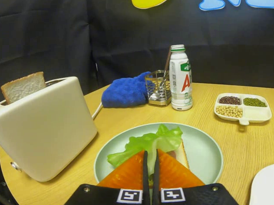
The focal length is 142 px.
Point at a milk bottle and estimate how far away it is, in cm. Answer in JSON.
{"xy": [181, 79], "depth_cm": 36.9}
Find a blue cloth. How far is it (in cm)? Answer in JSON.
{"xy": [125, 92], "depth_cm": 44.5}
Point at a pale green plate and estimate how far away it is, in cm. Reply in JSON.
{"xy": [207, 151], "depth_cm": 20.8}
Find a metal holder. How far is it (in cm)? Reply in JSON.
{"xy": [158, 88], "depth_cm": 43.6}
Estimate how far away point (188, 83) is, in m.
0.376
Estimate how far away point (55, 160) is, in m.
0.176
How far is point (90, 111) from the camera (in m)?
0.420
